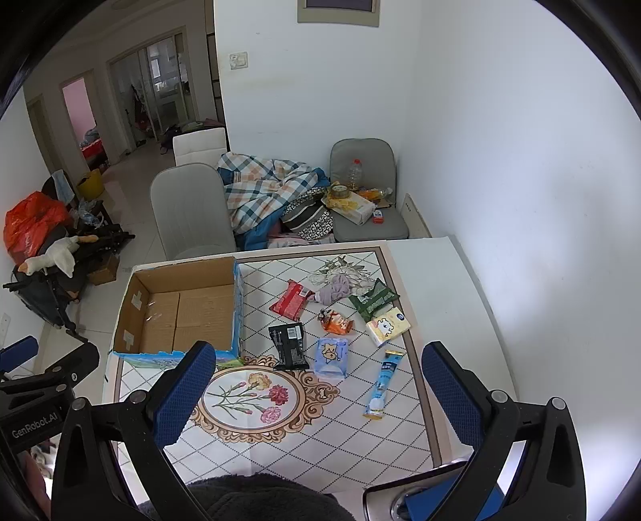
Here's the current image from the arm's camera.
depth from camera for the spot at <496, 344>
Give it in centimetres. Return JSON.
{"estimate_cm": 55.4}
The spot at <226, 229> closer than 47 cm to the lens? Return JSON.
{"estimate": false}
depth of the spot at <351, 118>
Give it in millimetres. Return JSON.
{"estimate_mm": 1105}
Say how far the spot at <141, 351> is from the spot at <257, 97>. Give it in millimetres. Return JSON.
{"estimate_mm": 1199}
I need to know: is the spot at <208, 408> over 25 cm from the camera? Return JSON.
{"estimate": true}
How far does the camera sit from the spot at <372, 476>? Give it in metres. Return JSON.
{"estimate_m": 0.373}
